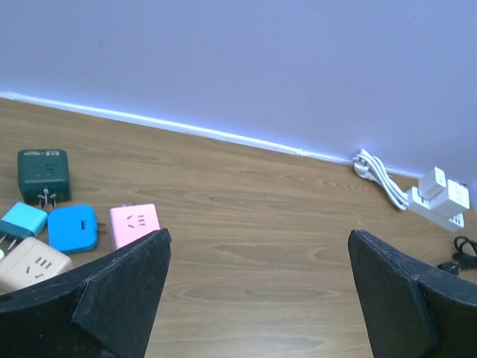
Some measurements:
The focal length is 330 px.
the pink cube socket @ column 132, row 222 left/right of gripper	Left.
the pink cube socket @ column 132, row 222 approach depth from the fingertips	7 in.
